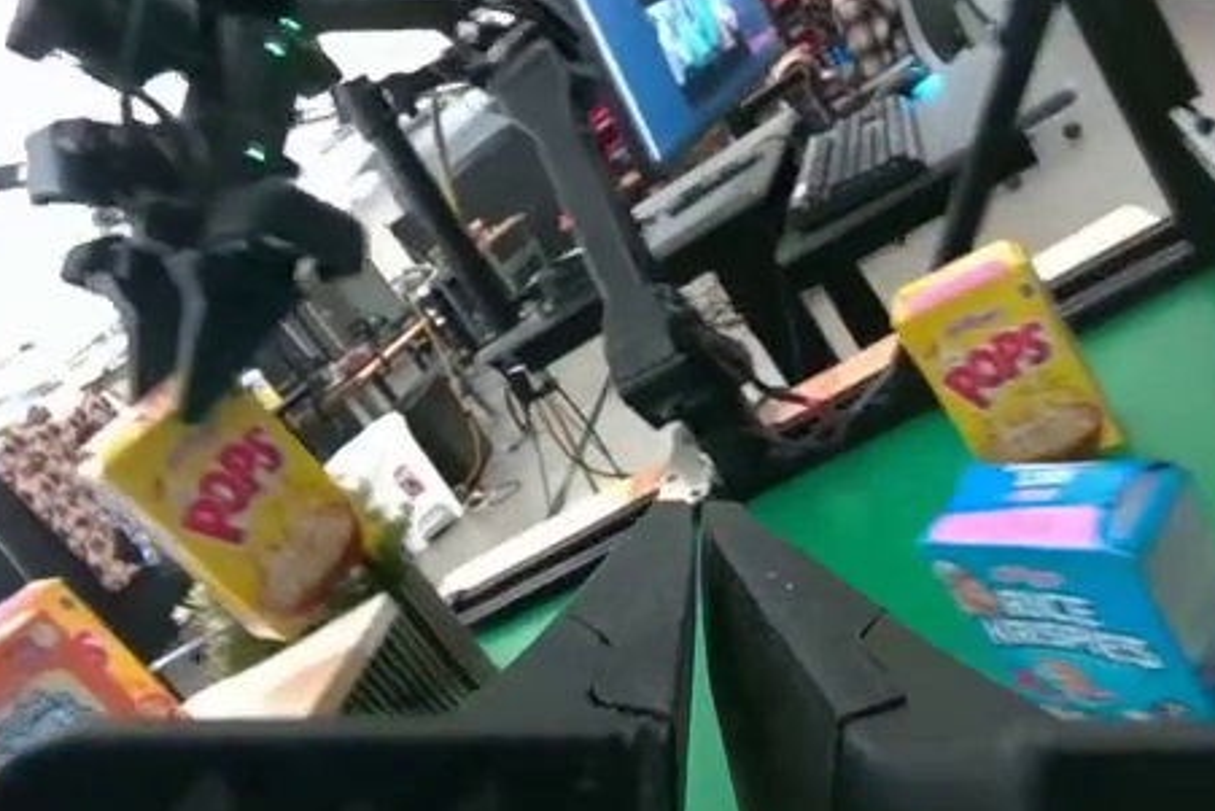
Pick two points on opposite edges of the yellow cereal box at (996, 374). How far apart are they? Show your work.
True size ≈ 7.4 cm
Opposite edges: (945, 404), (1071, 332)
Size in the image = √((1071 − 945)² + (404 − 332)²) = 145 px
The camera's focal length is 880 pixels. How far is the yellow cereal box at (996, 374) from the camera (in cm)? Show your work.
Distance from the camera = focal length × true size / size in the image = 880 × 7.4 / 145 = 44.9 cm
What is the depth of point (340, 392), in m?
5.099
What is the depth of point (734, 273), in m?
1.041
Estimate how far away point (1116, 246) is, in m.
0.632
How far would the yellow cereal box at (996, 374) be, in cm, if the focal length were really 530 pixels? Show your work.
Distance from the camera = focal length × true size / size in the image = 530 × 7.4 / 145 = 27.0 cm
